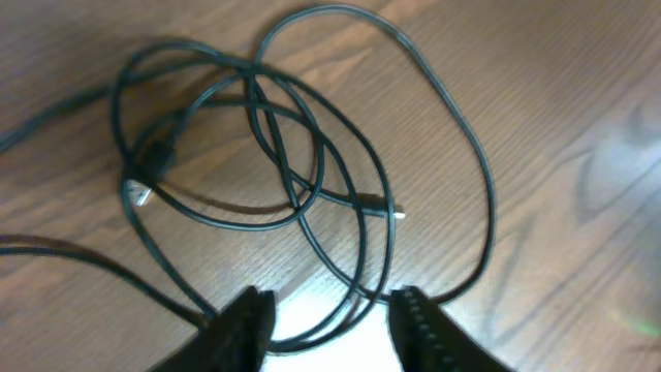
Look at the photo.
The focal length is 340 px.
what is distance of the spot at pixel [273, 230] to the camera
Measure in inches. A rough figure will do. The camera is 9 inches from the spot at pixel [273, 230].
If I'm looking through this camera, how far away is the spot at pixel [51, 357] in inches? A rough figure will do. Around 7 inches.
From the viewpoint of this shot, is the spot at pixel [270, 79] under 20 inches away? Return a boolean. True
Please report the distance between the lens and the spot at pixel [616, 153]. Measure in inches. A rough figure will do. I'd say 12 inches.
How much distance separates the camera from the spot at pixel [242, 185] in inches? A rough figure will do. Depth: 9 inches.
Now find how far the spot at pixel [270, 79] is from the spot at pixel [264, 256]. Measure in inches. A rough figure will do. approx 5 inches
